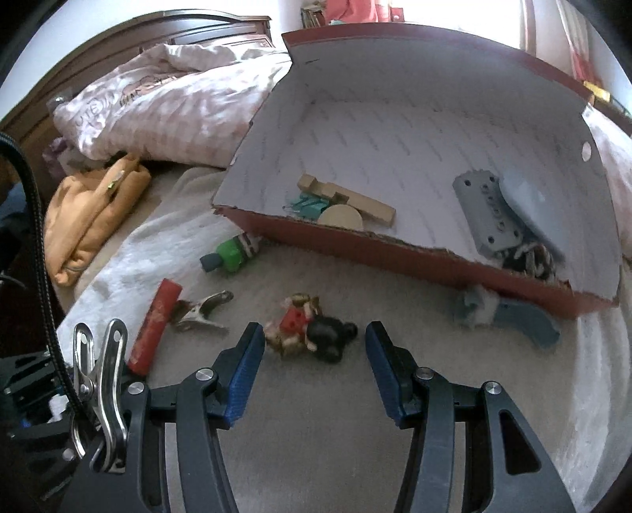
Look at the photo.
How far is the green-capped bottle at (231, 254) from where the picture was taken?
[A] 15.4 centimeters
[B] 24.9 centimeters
A
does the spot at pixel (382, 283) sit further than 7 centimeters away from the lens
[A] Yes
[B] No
A
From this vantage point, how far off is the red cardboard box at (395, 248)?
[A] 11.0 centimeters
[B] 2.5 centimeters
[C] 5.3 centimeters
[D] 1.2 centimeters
A
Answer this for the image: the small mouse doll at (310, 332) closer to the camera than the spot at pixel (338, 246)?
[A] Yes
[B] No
A
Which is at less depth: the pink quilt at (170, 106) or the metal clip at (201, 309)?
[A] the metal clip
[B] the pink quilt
A
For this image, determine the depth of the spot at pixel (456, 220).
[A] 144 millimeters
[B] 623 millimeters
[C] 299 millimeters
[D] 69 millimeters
A
